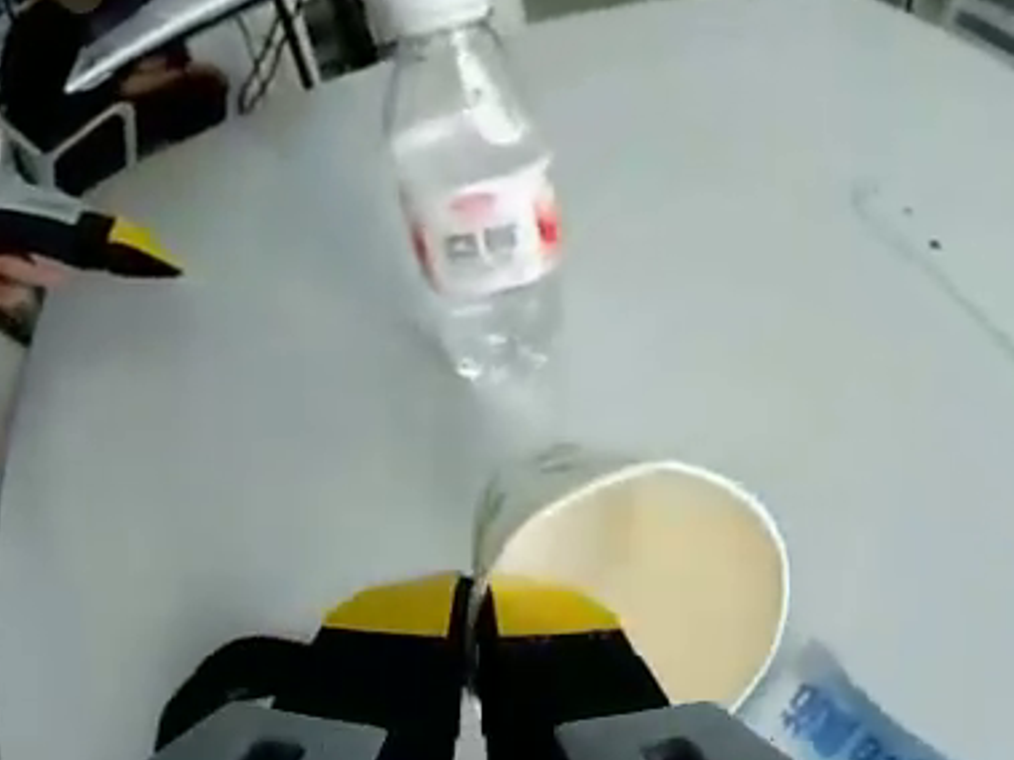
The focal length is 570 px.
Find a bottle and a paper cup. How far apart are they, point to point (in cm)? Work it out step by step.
Bottle: pixel (472, 164), depth ≈ 17.1 cm
Paper cup: pixel (670, 592), depth ≈ 10.7 cm
Offset across the image ≈ 11.5 cm
Depth offset = 17.1 - 10.7 = 6.4 cm
Distance = √(offset across the image² + depth offset²) = √(11.5² + 6.4²) = 13.2 cm
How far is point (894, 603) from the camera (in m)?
0.150
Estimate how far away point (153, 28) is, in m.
0.398
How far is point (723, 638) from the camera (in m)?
0.103
